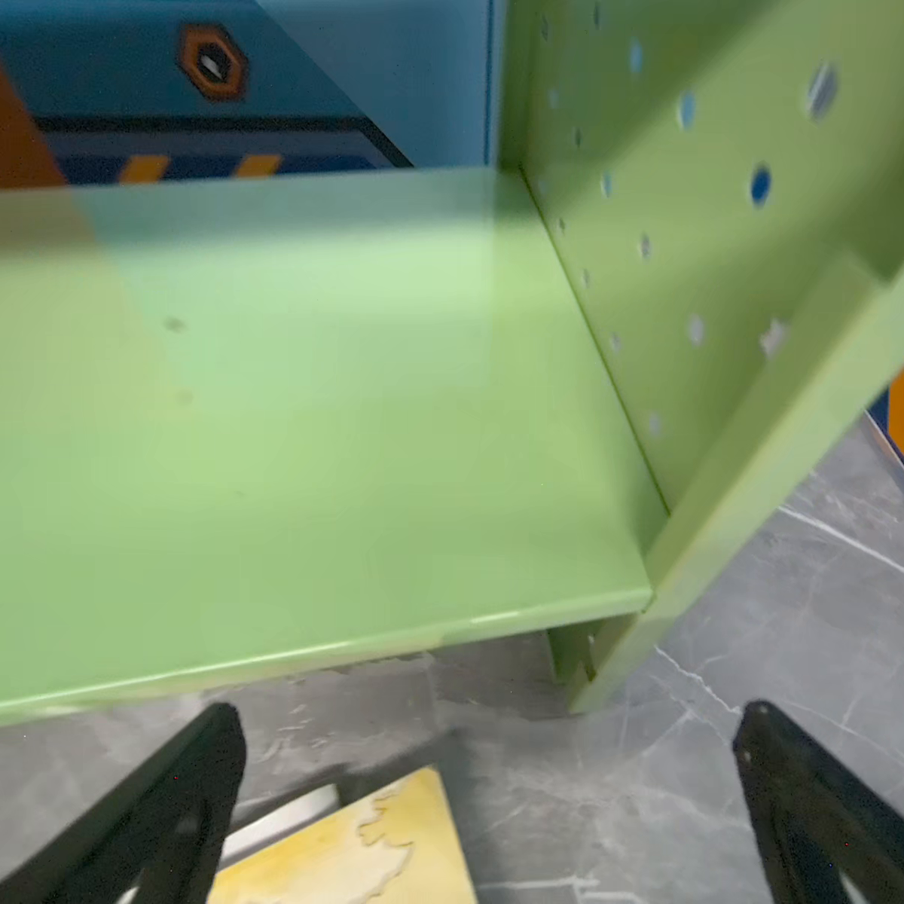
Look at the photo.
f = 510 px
Distance the end effector must still advance to come level with the yellow picture book at (381,852)? about 0.038 metres
On which side, left or right, of the fingers is the yellow picture book at (381,852)? left
For the hand to aim right at the yellow picture book at (381,852), up or down according to its camera? down
